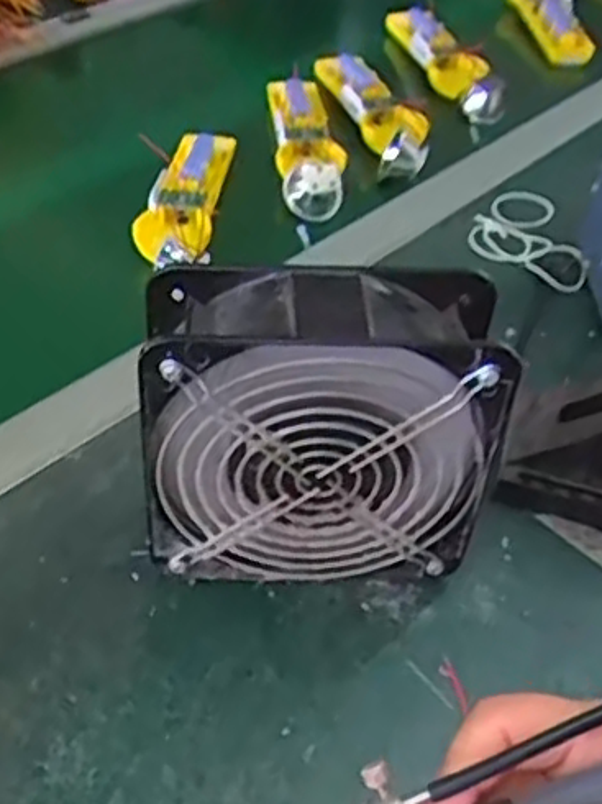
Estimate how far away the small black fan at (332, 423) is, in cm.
41.6
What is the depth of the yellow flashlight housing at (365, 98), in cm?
81.5
